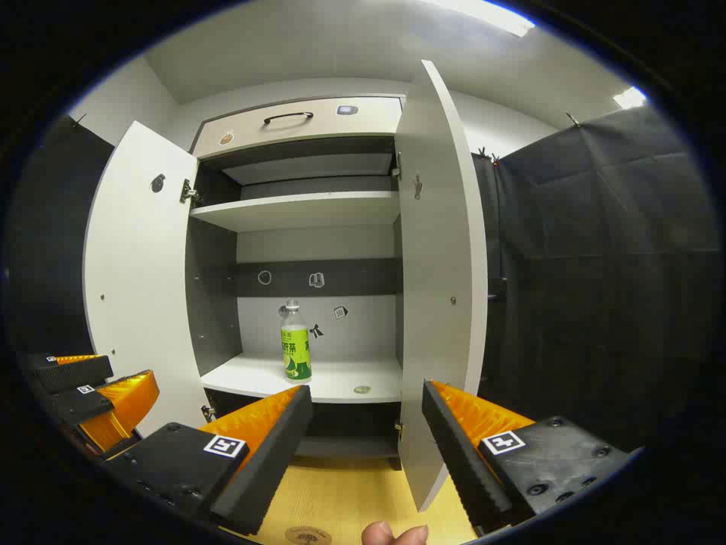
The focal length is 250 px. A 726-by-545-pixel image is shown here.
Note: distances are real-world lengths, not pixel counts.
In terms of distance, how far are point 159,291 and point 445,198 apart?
48.3 cm

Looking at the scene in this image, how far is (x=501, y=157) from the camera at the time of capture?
1109 mm

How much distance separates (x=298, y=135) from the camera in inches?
16.97

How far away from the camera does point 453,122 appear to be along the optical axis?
181 millimetres

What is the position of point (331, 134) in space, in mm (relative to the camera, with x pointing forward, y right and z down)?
(436, -66, -333)

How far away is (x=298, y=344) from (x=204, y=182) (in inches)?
20.06

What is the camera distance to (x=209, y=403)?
0.414 m

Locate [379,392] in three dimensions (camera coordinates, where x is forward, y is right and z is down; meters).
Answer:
(0.455, 0.035, 0.287)

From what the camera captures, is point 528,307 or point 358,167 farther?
point 528,307

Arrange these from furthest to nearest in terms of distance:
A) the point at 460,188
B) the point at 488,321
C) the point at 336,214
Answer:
1. the point at 488,321
2. the point at 336,214
3. the point at 460,188

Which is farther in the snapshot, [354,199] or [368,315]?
[368,315]

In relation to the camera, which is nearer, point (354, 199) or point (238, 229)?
point (354, 199)

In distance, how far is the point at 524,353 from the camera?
34.35 inches

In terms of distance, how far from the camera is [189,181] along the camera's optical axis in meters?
0.399

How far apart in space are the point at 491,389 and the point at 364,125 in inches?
54.44

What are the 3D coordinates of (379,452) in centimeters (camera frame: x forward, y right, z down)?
(46.2, 4.3, 52.5)

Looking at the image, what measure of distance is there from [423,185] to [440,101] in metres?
0.131

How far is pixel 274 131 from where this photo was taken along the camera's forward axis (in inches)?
16.89

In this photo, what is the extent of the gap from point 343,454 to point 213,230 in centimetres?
75.5

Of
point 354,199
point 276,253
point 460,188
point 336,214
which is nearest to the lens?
point 460,188

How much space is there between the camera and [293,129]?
0.431 metres

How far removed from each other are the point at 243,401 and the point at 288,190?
73.7 cm

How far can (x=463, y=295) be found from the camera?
0.637ft
